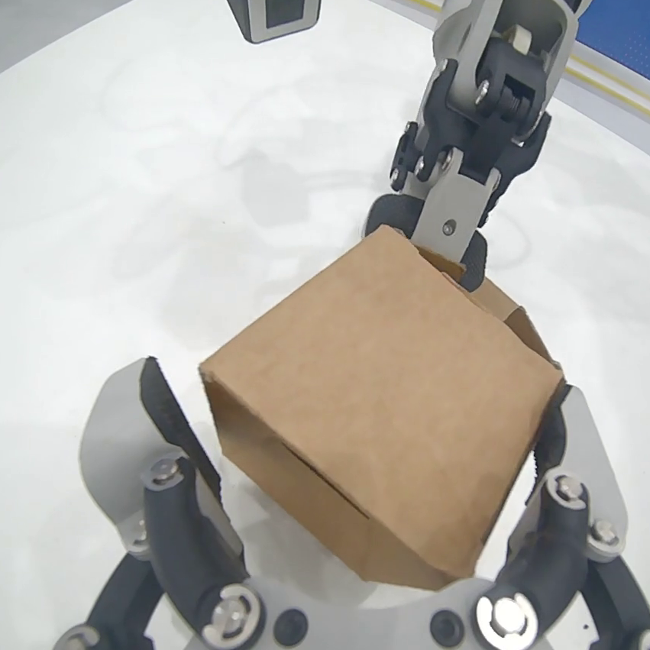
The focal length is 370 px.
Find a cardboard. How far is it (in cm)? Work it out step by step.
Position in the image: (383, 402)
Edge pixels: (282, 301), (504, 500)
Apparent size = sqrt((504 - 282)^2 + (500 - 301)^2) = 298 px
Real size ≈ 8.0 cm
Depth = focal length * real size / apparent size = 370 * 8.0 / 298 = 9.9 cm
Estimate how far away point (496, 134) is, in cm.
12.5
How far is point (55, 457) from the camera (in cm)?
13.2
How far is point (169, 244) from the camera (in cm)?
18.8
